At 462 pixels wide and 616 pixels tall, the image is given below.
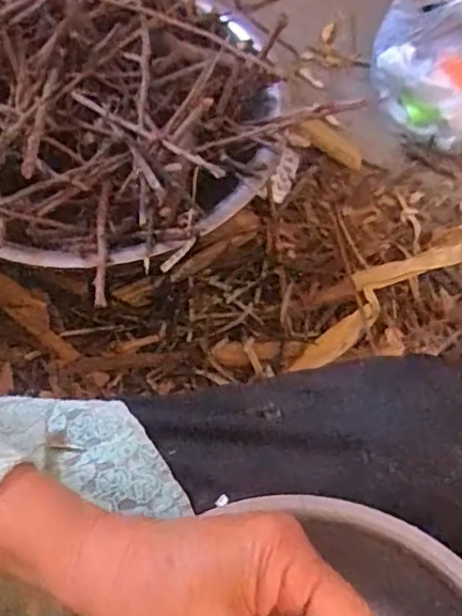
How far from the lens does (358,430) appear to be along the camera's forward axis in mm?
321

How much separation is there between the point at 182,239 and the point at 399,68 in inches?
15.61

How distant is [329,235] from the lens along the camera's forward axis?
812mm

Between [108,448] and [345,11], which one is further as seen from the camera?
[345,11]

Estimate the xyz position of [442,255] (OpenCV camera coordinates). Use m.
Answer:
(0.222, -0.054, 0.744)

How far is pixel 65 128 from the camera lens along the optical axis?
69.7 centimetres

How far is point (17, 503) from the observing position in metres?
0.246

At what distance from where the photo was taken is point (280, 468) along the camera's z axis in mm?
320

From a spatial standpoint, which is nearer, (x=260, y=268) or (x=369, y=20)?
(x=260, y=268)

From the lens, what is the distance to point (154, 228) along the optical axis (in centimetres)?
63.8

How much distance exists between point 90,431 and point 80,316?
0.411m

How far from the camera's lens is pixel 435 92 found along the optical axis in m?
0.820

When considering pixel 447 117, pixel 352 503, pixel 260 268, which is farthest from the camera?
pixel 447 117

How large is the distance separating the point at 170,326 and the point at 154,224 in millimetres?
126

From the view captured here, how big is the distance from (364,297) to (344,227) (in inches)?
4.20

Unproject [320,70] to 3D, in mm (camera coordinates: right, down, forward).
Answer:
(112, -301, 914)

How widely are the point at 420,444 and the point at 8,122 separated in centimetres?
50.5

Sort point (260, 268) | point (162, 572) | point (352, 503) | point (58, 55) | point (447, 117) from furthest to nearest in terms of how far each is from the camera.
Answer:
point (447, 117) → point (260, 268) → point (58, 55) → point (352, 503) → point (162, 572)

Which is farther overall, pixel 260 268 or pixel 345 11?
pixel 345 11

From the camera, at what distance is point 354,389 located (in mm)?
333

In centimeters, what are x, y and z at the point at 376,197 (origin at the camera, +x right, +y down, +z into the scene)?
(17.5, -13.1, 85.2)

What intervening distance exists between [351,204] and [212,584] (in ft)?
2.194

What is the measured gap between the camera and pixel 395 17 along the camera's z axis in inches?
32.43
